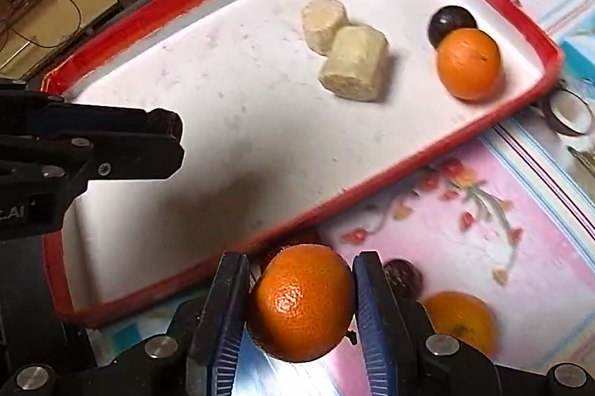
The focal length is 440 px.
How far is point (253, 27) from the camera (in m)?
0.29
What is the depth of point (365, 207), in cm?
21.4
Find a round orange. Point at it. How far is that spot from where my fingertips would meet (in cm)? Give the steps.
Where the fingertips would meet: pixel (300, 271), depth ≈ 12.9 cm
Round orange: pixel (301, 302), depth ≈ 10.3 cm
Forward = object depth - fingertip depth = 10.3 - 12.9 = -2.6 cm
Right of the fingertips ≈ 0.0 cm
Down from the fingertips ≈ 0.1 cm
Total distance = √(forward² + right² + down²) = √((-2.6)² + 0.0² + 0.1²) = 2.6 cm
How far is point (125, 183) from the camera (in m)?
0.26
